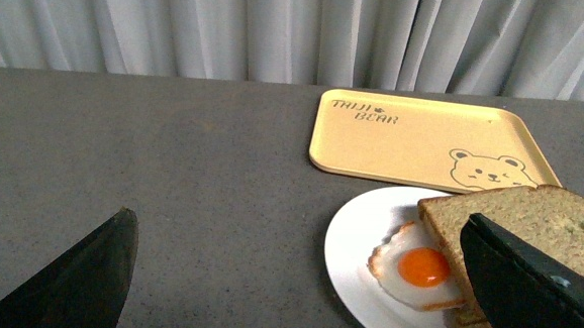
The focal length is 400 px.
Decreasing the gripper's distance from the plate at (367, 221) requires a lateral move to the right.
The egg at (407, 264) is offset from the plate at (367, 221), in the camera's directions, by 0.9 in right, 1.2 in down and 2.0 in back.
